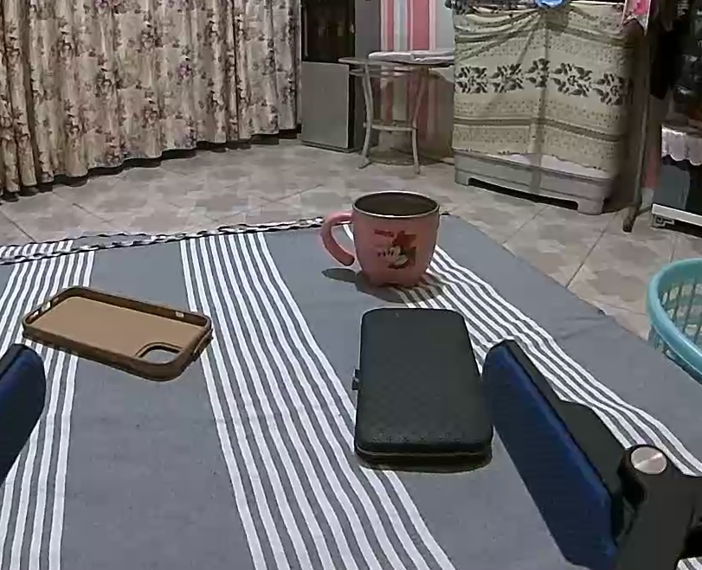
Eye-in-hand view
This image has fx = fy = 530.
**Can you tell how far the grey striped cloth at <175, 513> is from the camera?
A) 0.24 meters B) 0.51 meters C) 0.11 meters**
A

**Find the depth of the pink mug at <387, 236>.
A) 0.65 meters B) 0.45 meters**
B

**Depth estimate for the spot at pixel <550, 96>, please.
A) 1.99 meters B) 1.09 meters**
A

